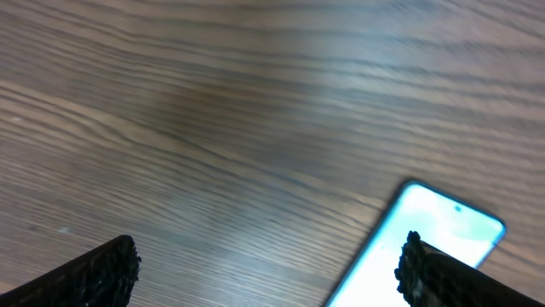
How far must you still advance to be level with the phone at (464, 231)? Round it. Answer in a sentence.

Moving straight along its axis, the tool tip reaches the level of the phone at (464, 231) after 7 cm.

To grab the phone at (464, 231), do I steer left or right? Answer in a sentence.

To center on the phone at (464, 231), the arm must translate right.

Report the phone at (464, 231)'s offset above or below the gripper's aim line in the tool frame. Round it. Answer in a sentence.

The up/down offset of the phone at (464, 231) from the tool axis, in the tool frame, is 5 cm down.

